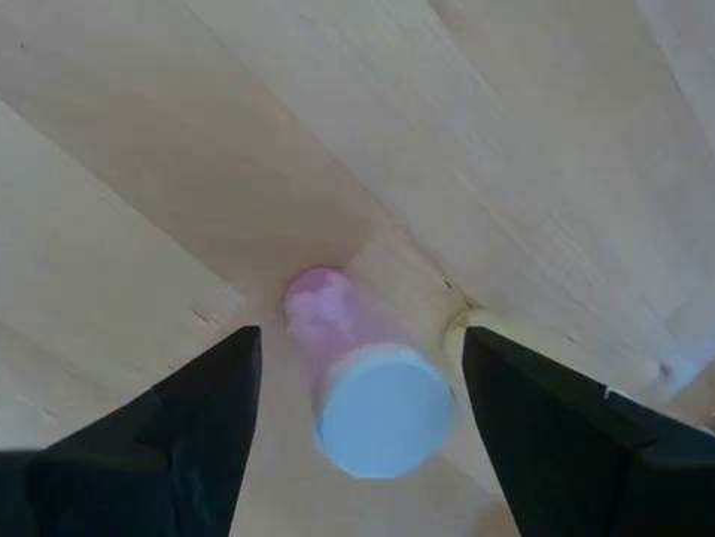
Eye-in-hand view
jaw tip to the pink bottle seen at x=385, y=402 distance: 2.2 centimeters
